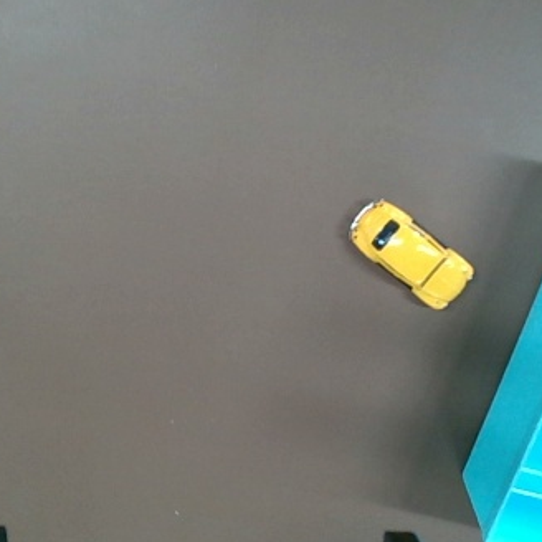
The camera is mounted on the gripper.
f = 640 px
Input: Would tapping the yellow beetle car from the right move it closer to the middle of the image?
A: yes
B: no
Output: A
Input: Which vertical rule-of-thirds line is the yellow beetle car nearer to: left or right?
A: left
B: right
Output: B
